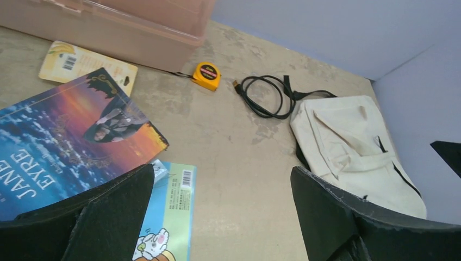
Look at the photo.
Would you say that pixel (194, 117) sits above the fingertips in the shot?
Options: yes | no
yes
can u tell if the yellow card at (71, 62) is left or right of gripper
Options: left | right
left
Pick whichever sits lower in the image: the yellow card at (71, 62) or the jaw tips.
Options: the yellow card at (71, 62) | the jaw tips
the jaw tips
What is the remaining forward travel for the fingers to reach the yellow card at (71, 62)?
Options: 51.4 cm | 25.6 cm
25.6 cm
